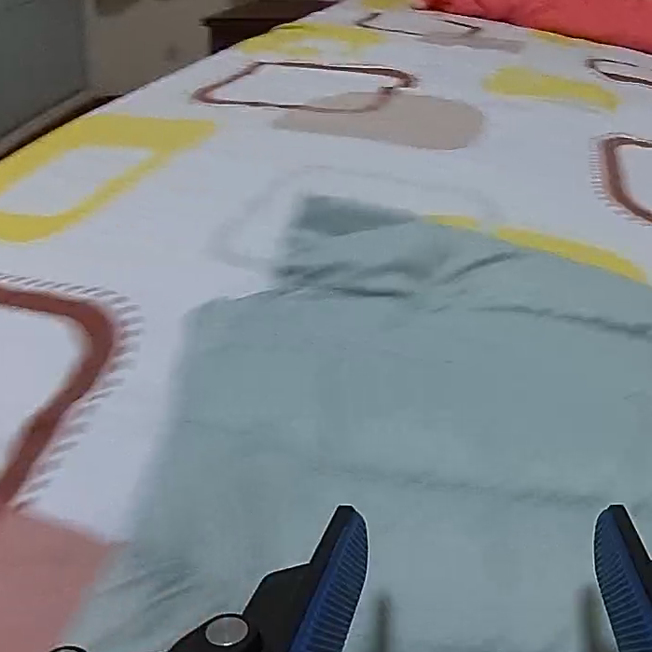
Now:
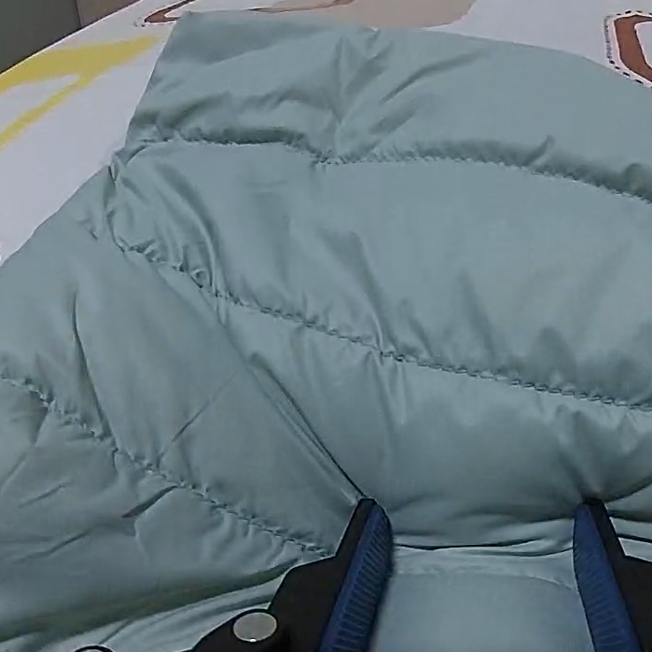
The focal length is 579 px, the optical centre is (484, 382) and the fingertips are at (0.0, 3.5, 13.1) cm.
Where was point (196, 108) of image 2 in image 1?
[328, 269]
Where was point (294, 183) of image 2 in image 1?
[395, 325]
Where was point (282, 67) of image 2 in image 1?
[391, 246]
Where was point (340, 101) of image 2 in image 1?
[432, 273]
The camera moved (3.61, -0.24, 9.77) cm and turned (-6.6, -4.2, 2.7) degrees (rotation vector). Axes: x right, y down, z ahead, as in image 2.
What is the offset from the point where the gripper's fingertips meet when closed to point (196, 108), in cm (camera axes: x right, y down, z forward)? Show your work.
In image 1: (328, 269)
Lens distortion: too large to triangulate
Estimated depth ≈ 13.6 cm
Right of the camera ≈ -8.2 cm
Down from the camera ≈ -7.8 cm
From the fingertips = (right, down, depth) - fingertips = (-8.2, -7.8, 13.6) - (0.0, 3.5, 13.1) = (-8.2, -11.3, 0.5) cm
If I closed now, would that point be between the fingertips? no
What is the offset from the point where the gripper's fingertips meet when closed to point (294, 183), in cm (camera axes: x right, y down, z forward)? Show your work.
In image 1: (395, 325)
Lens distortion: too large to triangulate
Estimated depth ≈ 12.9 cm
Right of the camera ≈ -4.6 cm
Down from the camera ≈ -4.8 cm
From the fingertips = (right, down, depth) - fingertips = (-4.6, -4.8, 12.9) - (0.0, 3.5, 13.1) = (-4.6, -8.3, -0.2) cm
If I closed now, would that point be between the fingertips? no
